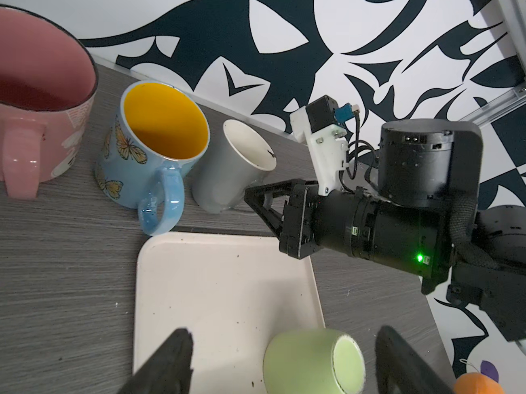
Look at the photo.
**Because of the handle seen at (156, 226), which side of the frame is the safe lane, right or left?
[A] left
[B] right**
[B]

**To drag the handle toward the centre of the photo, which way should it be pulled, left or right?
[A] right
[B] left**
[A]

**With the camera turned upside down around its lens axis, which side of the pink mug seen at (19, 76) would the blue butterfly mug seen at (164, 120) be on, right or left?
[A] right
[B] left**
[B]

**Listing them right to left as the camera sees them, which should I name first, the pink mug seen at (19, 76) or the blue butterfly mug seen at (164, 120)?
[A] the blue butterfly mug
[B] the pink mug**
[A]

